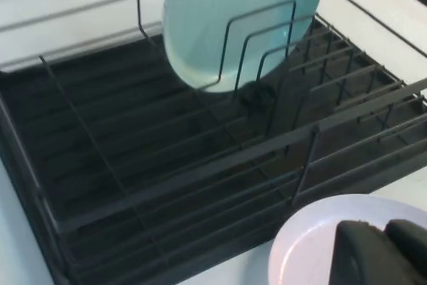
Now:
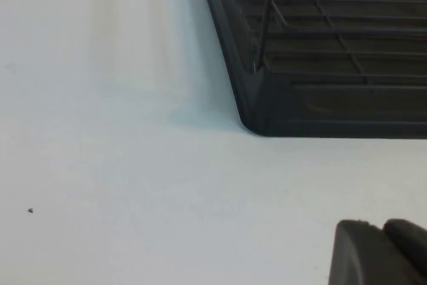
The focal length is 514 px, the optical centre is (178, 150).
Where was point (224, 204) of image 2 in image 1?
out of view
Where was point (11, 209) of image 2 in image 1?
out of view
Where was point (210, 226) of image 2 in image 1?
out of view
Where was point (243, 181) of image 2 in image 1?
out of view
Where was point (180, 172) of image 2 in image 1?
out of view
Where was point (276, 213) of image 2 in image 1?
out of view
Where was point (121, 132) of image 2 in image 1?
out of view
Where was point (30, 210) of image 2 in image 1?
out of view
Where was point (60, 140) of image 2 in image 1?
out of view
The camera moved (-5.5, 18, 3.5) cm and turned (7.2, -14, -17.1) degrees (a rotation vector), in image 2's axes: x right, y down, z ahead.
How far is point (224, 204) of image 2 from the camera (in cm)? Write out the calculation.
Match in image 1: out of view, so can't triangulate
Depth ≈ 30.6 cm
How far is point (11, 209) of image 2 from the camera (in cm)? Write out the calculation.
Match in image 1: out of view, so can't triangulate
Depth ≈ 29.8 cm
